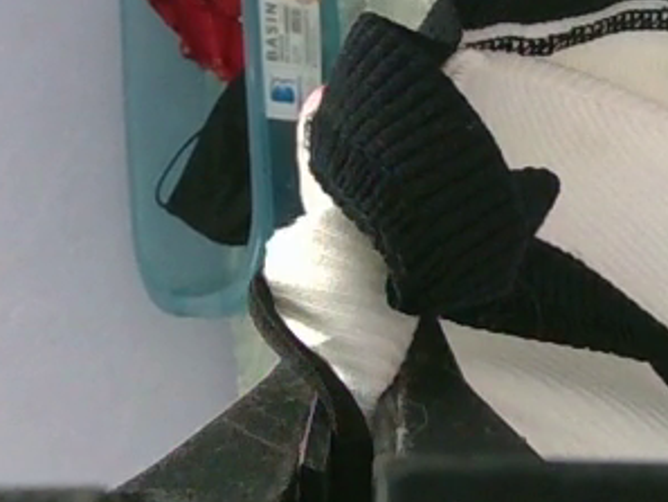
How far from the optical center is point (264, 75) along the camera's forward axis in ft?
2.021

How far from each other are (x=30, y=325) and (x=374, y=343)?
737 millimetres

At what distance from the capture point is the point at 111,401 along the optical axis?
2.726 feet

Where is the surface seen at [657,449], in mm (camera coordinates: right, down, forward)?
(49, 30, 144)

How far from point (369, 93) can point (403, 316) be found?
30 millimetres

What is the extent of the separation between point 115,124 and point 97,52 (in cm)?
6.7

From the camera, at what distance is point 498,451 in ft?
0.278

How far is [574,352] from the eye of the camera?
0.489 feet

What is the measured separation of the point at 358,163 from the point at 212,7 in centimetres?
67.6

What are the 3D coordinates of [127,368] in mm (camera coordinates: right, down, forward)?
(-171, 97, 843)

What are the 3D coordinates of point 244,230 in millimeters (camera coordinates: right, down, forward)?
(-63, -15, 713)

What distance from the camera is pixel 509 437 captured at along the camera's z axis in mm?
89

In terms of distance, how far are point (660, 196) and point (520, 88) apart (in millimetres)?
30

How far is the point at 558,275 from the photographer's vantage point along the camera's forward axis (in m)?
0.149

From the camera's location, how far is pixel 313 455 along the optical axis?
0.087m

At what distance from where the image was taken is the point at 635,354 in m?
0.152

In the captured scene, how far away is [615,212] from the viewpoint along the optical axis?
158 mm
